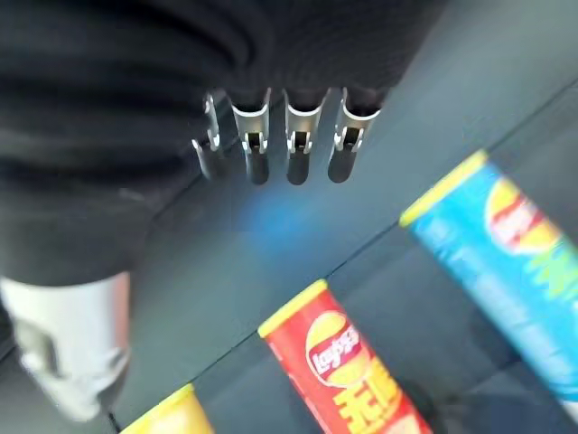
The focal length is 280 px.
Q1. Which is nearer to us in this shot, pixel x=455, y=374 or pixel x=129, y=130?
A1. pixel x=129, y=130

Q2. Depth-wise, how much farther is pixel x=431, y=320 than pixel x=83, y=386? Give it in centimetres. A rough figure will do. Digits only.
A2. 16

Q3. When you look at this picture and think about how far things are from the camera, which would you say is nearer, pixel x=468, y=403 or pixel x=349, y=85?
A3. pixel x=349, y=85

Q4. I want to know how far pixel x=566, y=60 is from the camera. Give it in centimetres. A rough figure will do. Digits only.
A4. 30

